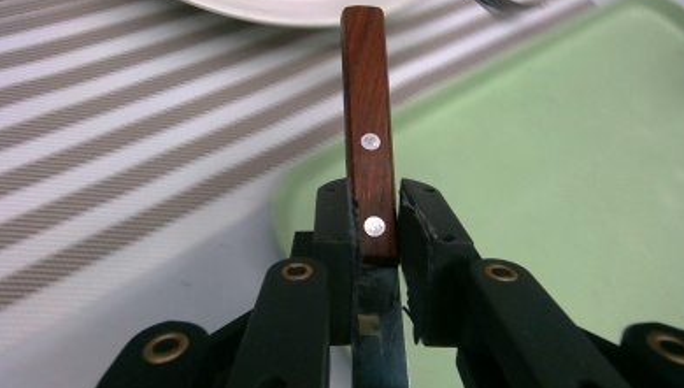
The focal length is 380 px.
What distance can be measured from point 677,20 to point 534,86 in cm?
18.0

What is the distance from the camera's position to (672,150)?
0.239 meters

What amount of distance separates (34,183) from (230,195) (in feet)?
0.268

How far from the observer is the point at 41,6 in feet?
0.668

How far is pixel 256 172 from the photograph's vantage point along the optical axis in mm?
182

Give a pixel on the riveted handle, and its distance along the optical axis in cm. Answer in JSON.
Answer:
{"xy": [369, 144], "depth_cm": 10.1}

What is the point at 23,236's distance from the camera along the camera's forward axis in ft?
0.496

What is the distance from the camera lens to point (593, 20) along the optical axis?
0.936ft

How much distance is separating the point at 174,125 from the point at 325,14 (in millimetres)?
94

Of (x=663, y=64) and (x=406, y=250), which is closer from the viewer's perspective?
(x=406, y=250)

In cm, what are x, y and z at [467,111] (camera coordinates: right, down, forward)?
(7.3, -4.8, 22.2)

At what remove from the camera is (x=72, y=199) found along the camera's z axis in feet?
0.528

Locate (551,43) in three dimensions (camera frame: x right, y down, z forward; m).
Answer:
(0.146, -0.106, 0.263)

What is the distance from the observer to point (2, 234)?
0.493 feet

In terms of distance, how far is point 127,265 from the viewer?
0.502ft

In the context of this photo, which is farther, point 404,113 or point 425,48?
point 425,48

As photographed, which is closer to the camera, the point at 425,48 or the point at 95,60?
the point at 95,60

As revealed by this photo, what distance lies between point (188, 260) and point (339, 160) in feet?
0.270
